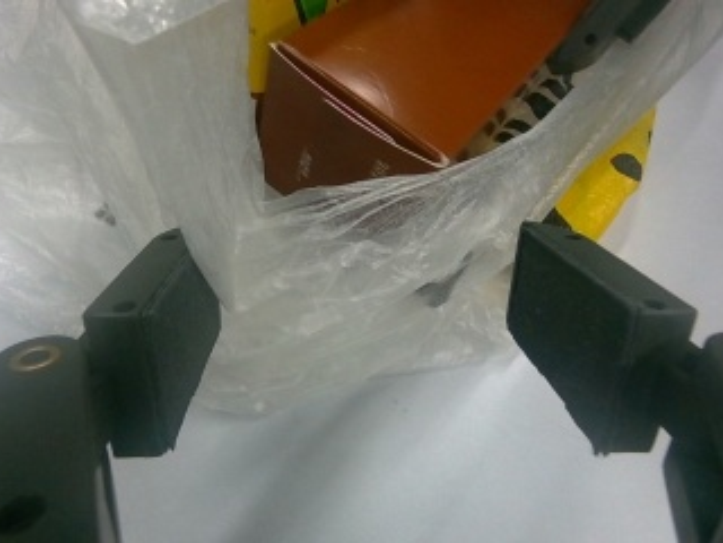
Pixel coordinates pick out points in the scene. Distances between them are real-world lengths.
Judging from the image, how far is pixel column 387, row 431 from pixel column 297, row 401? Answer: 25 millimetres.
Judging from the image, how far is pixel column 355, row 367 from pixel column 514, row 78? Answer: 87 millimetres.
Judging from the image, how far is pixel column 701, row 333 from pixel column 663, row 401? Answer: 130 millimetres.
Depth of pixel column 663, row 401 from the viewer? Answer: 65 millimetres.
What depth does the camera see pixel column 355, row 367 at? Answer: 131 millimetres.
